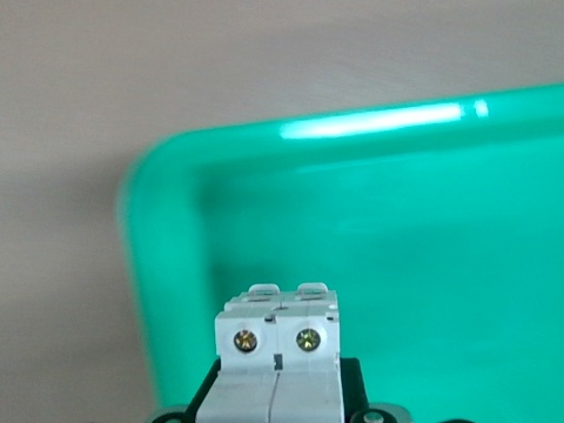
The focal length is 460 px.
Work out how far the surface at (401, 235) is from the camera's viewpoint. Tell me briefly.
The depth is 23.0 centimetres.
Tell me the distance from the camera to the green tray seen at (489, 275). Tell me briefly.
23.3 centimetres or so.
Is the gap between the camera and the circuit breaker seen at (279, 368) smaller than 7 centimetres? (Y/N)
N.
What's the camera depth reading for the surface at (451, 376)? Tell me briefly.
Maybe 24.1 centimetres.
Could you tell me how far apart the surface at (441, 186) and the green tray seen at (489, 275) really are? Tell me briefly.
About 5.5 centimetres apart.
